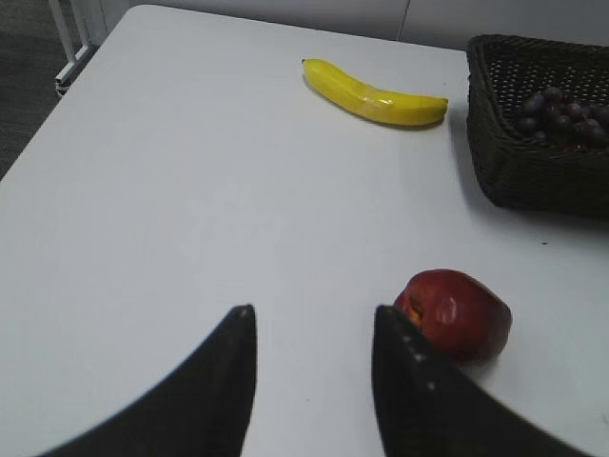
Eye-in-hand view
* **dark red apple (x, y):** 455,313
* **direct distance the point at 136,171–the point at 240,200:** 0.105 m
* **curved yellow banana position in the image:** 373,92
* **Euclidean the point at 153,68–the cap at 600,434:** Not in this picture
